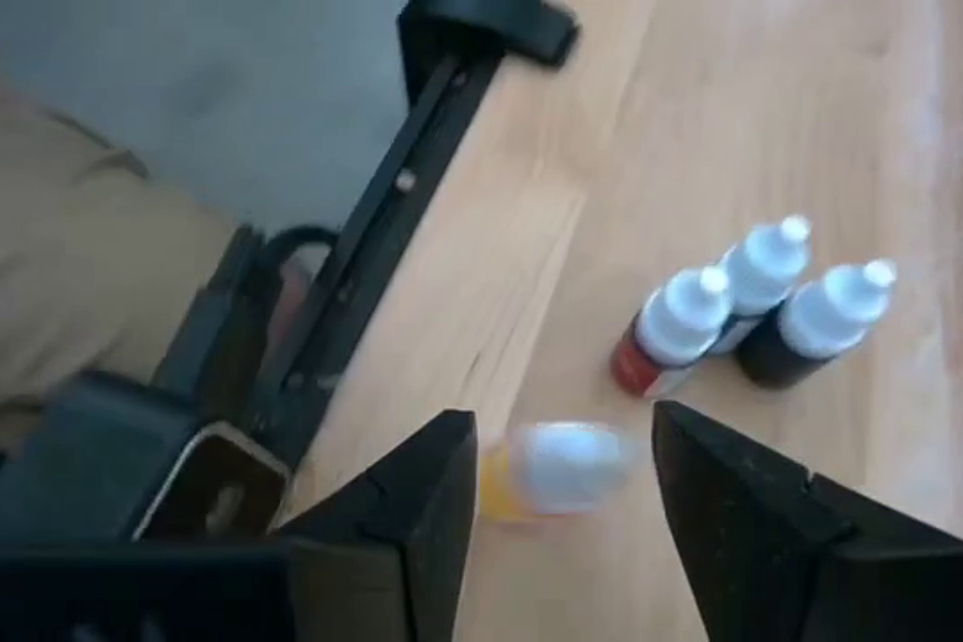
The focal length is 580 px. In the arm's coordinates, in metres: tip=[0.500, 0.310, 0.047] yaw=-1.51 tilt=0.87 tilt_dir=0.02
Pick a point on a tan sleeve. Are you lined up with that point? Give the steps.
Tan sleeve: at (45, 268)
Where the gripper would land if it went straight down: (545, 474)
Offset right in the image: about -0.303 m
Offset up in the image: about 0.173 m
Image right, in the arm's axes = (cos(yaw), sin(yaw)) = (cos(-1.51), sin(-1.51)) = (0.061, -0.998)
Image up, in the arm's axes = (-sin(yaw), cos(yaw)) = (0.998, 0.061)
Move = offset right * image right + offset up * image up = -0.303 * (0.061, -0.998) + 0.173 * (0.998, 0.061) = (0.154, 0.313) m
New position = tip + move = (0.500, 0.310) + (0.154, 0.313) = (0.654, 0.623) m
Length of the move = sqrt(0.154^2 + 0.313^2) = 0.349 m
Lined up (within 0.02 m)? 0.349 >= 0.02, so no
